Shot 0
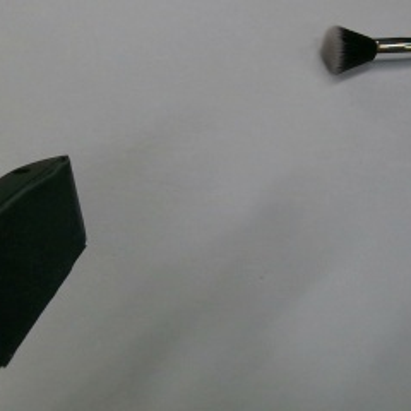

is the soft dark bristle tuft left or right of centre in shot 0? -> right
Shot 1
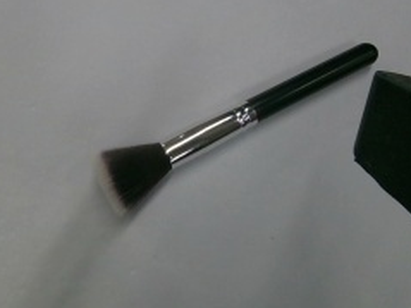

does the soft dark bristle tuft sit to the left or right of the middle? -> left
